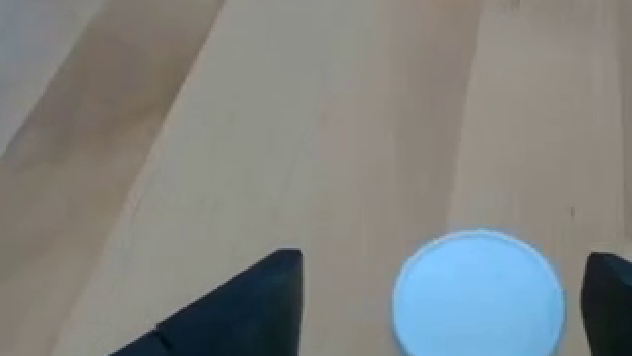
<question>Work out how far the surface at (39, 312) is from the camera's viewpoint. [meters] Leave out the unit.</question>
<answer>0.181</answer>
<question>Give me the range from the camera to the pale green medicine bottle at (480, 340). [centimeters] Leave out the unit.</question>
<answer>9.5</answer>
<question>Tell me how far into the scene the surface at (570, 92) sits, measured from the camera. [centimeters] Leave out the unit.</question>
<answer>19.6</answer>
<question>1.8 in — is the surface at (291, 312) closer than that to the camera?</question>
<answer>Nope</answer>
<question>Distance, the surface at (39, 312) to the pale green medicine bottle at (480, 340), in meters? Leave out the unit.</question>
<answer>0.130</answer>
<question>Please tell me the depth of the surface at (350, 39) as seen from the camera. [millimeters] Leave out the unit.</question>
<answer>225</answer>
